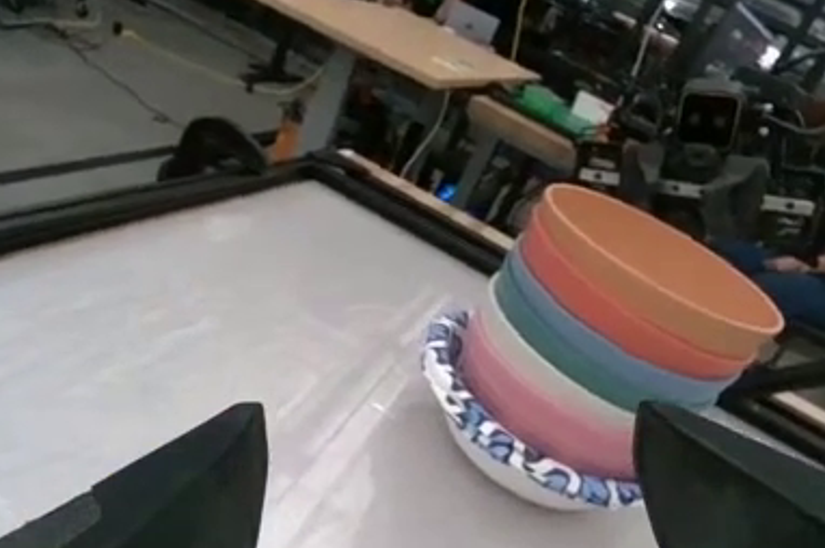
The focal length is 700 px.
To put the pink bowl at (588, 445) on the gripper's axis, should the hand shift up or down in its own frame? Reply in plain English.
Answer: For pointing at the pink bowl at (588, 445), the required vertical shift in the tool frame is down.
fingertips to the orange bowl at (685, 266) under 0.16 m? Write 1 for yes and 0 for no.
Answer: 0
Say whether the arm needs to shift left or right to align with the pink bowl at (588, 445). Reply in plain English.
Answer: The pink bowl at (588, 445) lies to the gripper's right.
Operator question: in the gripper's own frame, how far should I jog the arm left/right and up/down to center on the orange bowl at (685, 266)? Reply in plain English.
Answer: In the gripper's own frame, pointing the fingers straight at the orange bowl at (685, 266) calls for a shift of 18.4 cm right and 6.9 cm down.
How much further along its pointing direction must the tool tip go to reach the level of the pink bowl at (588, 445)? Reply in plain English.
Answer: The forward distance from the fingertips along the approach axis to the pink bowl at (588, 445) is 25.5 cm.
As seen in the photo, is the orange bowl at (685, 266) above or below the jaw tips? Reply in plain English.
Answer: In the photo, the orange bowl at (685, 266) is above the jaw tips.
